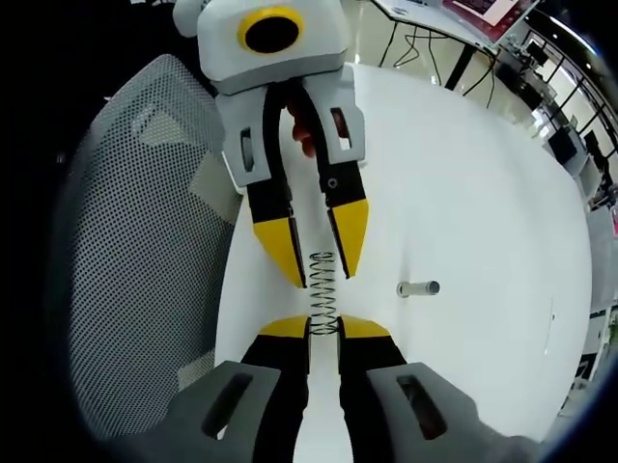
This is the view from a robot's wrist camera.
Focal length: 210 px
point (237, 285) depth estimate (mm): 190
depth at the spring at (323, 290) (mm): 189
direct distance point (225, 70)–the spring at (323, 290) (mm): 188
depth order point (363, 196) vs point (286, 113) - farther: point (286, 113)
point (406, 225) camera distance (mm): 211
